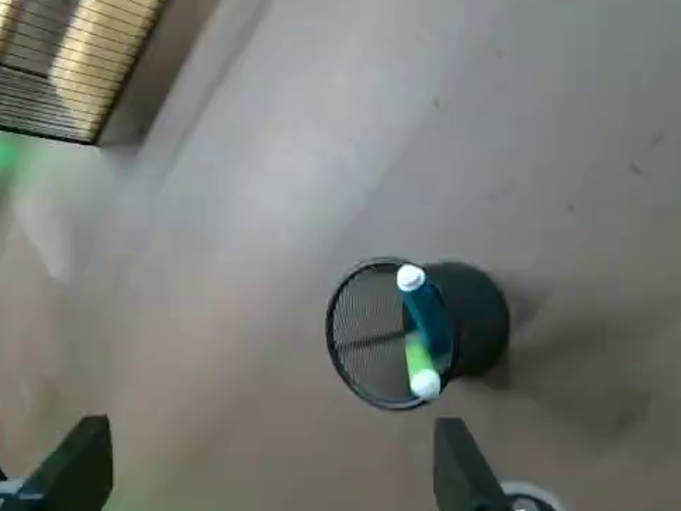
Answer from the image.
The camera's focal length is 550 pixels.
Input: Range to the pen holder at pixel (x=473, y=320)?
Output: About 34.2 cm.
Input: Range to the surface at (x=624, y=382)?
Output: About 34.4 cm.
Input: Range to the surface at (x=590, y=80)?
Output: About 35.2 cm.
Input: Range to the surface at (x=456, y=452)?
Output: About 12.0 cm.
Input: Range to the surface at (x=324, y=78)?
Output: About 47.6 cm.
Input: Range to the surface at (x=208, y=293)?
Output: About 56.3 cm.
